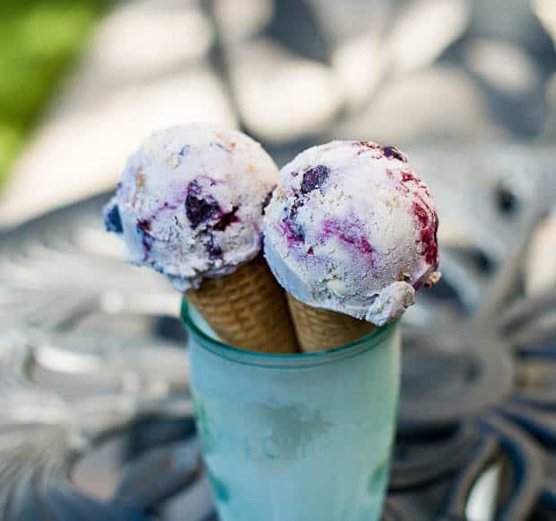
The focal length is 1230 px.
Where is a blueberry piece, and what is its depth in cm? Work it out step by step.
Location: (200, 205)
Edges: (190, 182), (205, 221)
Size in pixels = sqrt((205 - 190)**2 + (221 - 182)**2) = 42 px
True size ~ 1.5 cm
Depth = focal length * true size / size in pixels = 1230 * 1.5 / 42 = 43.9 cm
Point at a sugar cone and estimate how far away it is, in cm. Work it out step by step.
Location: (247, 309)
Edges: (204, 281), (296, 341)
Size in pixels = sqrt((296 - 204)**2 + (341 - 281)**2) = 110 px
True size ~ 4.2 cm
Depth = focal length * true size / size in pixels = 1230 * 4.2 / 110 = 47.0 cm
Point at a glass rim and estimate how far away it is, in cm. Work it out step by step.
Location: (282, 356)
Edges: (192, 332), (378, 345)
Size in pixels = sqrt((378 - 192)**2 + (345 - 332)**2) = 186 px
True size ~ 6.9 cm
Depth = focal length * true size / size in pixels = 1230 * 6.9 / 186 = 45.6 cm
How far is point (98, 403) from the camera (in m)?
0.590
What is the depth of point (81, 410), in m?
0.586
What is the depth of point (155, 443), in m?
0.569
